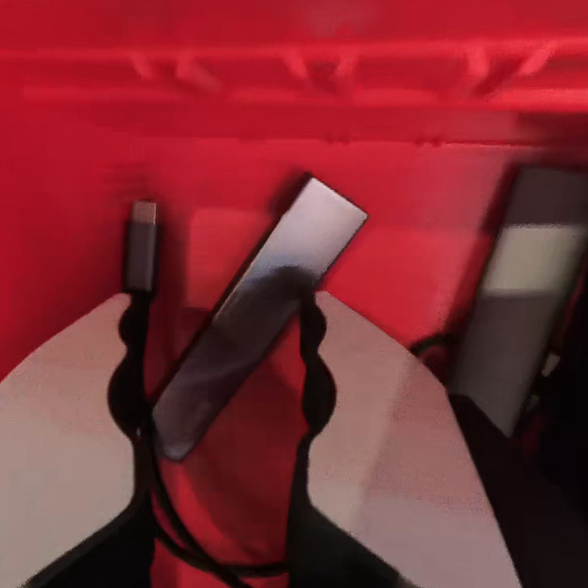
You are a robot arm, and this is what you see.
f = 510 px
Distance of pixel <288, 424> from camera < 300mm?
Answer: Yes.
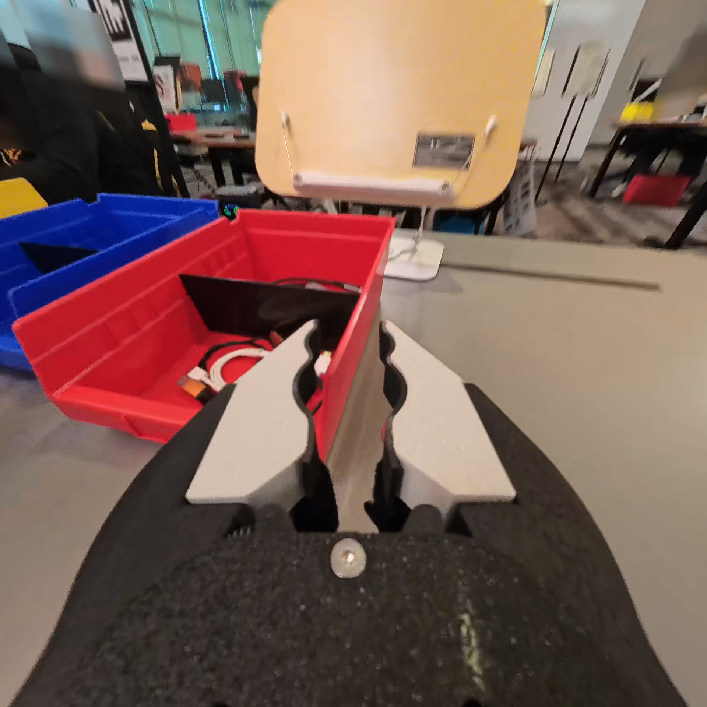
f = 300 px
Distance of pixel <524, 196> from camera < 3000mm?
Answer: Yes.
